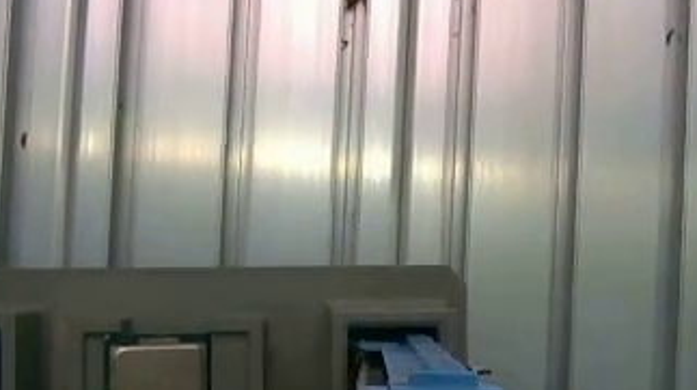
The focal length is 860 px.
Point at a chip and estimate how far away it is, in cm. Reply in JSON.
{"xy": [156, 388], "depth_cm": 29.0}
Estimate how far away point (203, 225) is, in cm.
31.0
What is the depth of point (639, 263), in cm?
31.6
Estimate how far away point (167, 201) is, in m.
0.31
